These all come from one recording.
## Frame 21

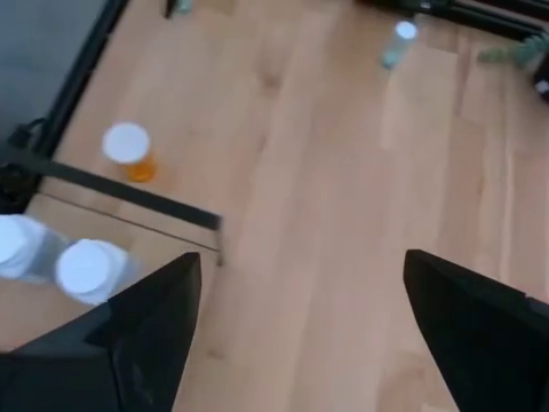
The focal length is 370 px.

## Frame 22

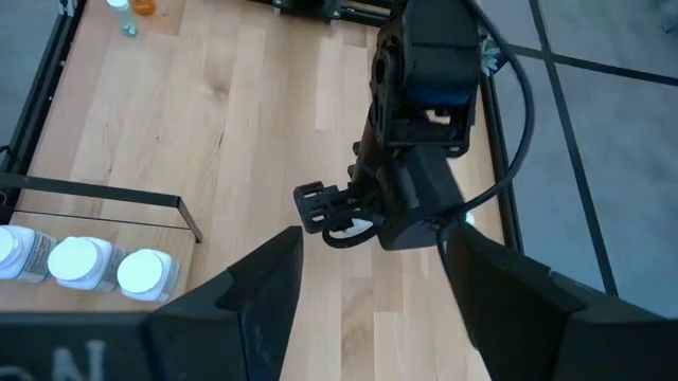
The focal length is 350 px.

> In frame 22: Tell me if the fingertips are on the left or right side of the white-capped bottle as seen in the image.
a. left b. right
b.
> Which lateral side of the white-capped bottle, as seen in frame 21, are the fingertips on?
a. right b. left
a.
